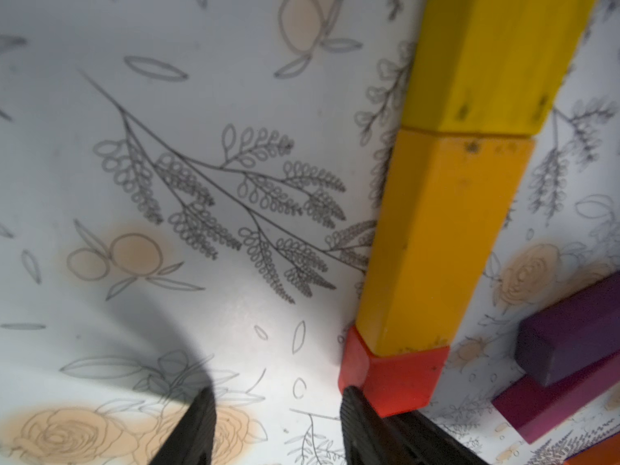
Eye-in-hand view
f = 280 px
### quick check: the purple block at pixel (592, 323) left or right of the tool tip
right

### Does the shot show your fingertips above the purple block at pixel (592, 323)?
no

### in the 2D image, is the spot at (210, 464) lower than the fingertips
yes

